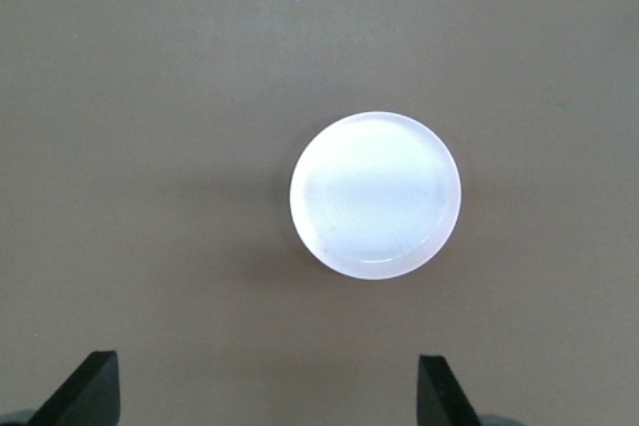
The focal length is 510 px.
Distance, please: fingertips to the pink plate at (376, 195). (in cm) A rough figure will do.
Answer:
My estimate: 41 cm.
